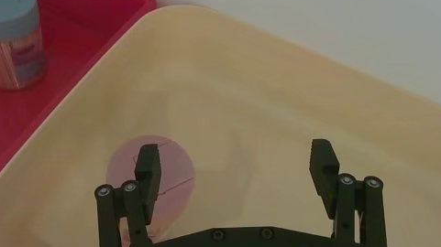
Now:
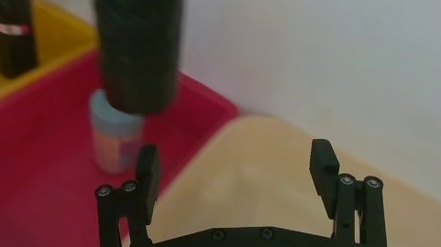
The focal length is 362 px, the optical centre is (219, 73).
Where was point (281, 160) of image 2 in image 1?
[213, 56]
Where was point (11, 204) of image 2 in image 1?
out of view
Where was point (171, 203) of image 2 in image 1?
[79, 111]
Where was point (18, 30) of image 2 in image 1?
out of view
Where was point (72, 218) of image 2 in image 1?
out of view
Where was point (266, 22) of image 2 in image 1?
out of view
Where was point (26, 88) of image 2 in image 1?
out of view
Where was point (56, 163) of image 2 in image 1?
out of view
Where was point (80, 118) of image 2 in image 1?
out of view
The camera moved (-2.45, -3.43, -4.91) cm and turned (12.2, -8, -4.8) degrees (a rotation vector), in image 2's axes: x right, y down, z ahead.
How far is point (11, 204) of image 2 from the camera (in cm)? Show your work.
Match in image 1: out of view, so can't triangulate
Estimated depth: about 31.5 cm
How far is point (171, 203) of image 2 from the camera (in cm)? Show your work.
Match in image 1: (79, 111)
Lens distortion: small
With the camera's turn undone = (79, 111) rotated by (-12.2, 8, 4.8) degrees = (124, 178)
Disparity in x = 124 - 171 = -47 px
Pixels from centre = 124 - 219 = -95 px
Depth = (focal length * move right - pixels from centre * move ahead) / disparity = (362 * (-2.45) - (-95) * (-4.91)) / (-47) = (-886.9 - 466.45) / (-47) = -1353.35 / (-47) = 28.8 cm
